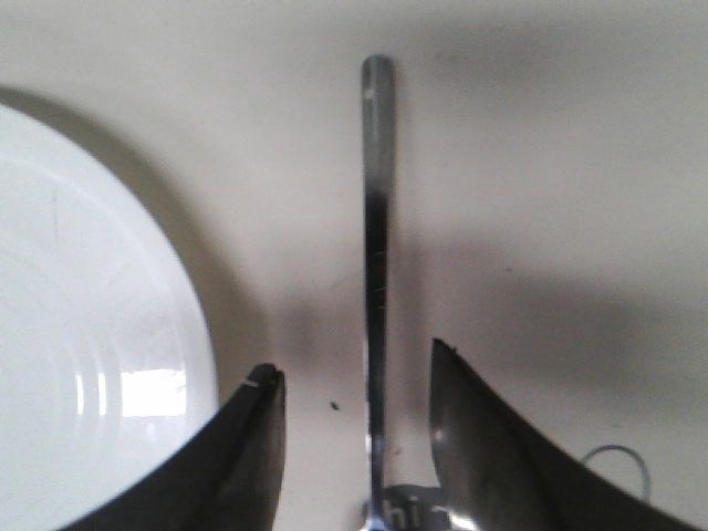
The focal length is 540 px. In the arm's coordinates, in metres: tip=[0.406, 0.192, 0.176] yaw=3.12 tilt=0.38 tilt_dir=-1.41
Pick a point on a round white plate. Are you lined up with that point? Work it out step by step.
Round white plate: pixel (106, 364)
Where the gripper would land: (376, 356)
Offset right in the picture: about -0.082 m
Offset up in the picture: about 0.000 m
Picture right, in the arm's axes = (cos(yaw), sin(yaw)) = (cos(3.12), sin(3.12)) = (-1.000, 0.022)
Picture up, in the arm's axes = (-sin(yaw), cos(yaw)) = (-0.022, -1.000)
Move = offset right * picture right + offset up * picture up = -0.082 * (-1.000, 0.022) + 0.000 * (-0.022, -1.000) = (0.082, -0.002) m
Target = tip + move = (0.406, 0.192) + (0.082, -0.002) = (0.488, 0.190) m
Length of the move = sqrt(0.082^2 + (-0.002)^2) = 0.082 m
Lined up (within 0.02 m)? 0.082 >= 0.02, so no
